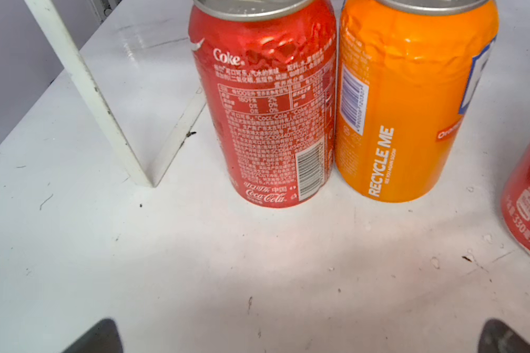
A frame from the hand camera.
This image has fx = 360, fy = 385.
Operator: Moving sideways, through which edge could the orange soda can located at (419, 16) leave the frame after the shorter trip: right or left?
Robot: Right
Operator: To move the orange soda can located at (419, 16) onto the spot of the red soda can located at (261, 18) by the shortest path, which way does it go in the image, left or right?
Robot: Left
